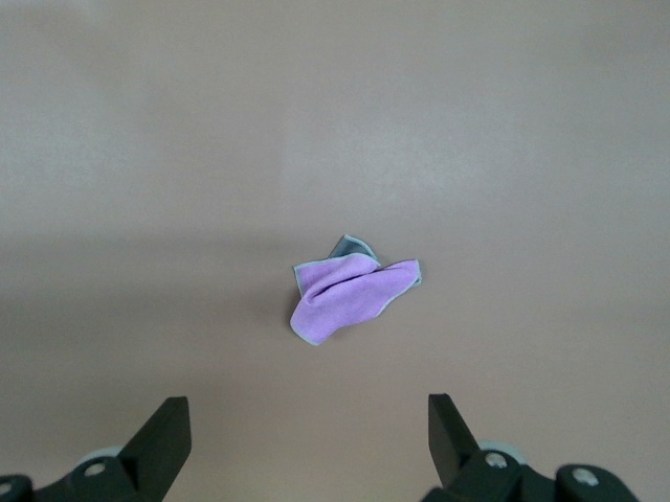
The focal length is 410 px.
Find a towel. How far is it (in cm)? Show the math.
Pixel: (348, 288)
Edges: (330, 254), (370, 319)
Span in pixels = √((370 − 330)² + (319 − 254)²) = 76 px
Physical span ≈ 11.8 cm
Depth = focal length × physical span ÷ span in pixels = 410 × 11.8 ÷ 76 = 63.7 cm
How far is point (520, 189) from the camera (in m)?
0.613
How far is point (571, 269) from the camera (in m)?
0.630
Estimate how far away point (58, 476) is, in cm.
67.2
